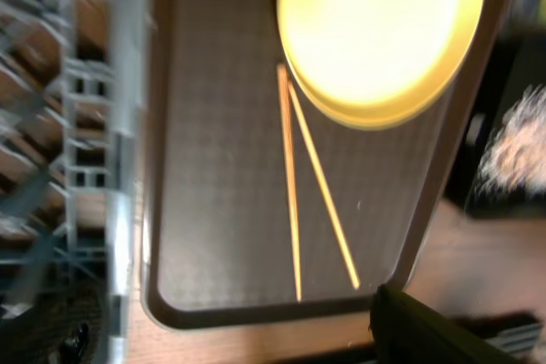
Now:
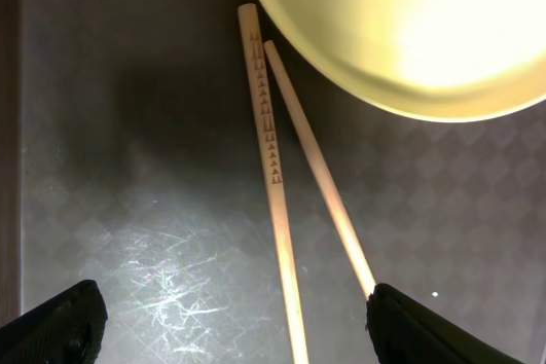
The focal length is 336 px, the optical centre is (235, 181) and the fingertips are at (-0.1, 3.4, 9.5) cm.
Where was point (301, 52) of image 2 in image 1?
[307, 97]
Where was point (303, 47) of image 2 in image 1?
[306, 92]
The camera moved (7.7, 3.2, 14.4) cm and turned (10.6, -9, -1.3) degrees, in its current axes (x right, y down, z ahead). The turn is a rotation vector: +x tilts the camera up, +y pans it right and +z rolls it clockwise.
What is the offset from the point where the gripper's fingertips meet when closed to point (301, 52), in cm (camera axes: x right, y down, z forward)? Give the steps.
In image 1: (307, 97)
Lens distortion: small
Corrected for the turn = (307, 97) rotated by (-10.6, 9, 1.3) degrees = (363, 161)
Shift in y = 161 − 52 = 109 px
Pixels from centre = 161 − 181 = -20 px
Depth = (focal length × move down − pixels from centre × move ahead) / shift = (336 × 3.2 − (-20) × 14.4) / 109 = (1075.2 − (-288)) / 109 = 1363.2 / 109 = 12.5 cm
Right of the camera = (x − centre x) × depth / focal length = (301 − 235) × 12.5 / 336 = 2.5 cm
Down from the camera = (y − centre y) × depth / focal length = (52 − 181) × 12.5 / 336 = -4.8 cm
From the fingertips = (right, down, depth) − fingertips = (2.5, -4.8, 12.5) − (-0.1, 3.4, 9.5) = (2.6, -8.2, 3.0) cm
If I closed now, would that point be between the fingertips? no
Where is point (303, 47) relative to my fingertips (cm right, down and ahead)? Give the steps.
In image 1: (306, 92)
Lens distortion: small
Corrected for the turn = (306, 92) rotated by (-10.6, 9, 1.3) degrees = (362, 156)
Shift in y = 156 − 47 = 109 px
Pixels from centre = 156 − 181 = -25 px
Depth = (focal length × move down − pixels from centre × move ahead) / shift = (336 × 3.2 − (-25) × 14.4) / 109 = (1075.2 − (-360)) / 109 = 1435.2 / 109 = 13.2 cm
Right of the camera = (x − centre x) × depth / focal length = (303 − 235) × 13.2 / 336 = 2.7 cm
Down from the camera = (y − centre y) × depth / focal length = (47 − 181) × 13.2 / 336 = -5.3 cm
From the fingertips = (right, down, depth) − fingertips = (2.7, -5.3, 13.2) − (-0.1, 3.4, 9.5) = (2.8, -8.7, 3.7) cm
If I closed now, would that point be between the fingertips? no
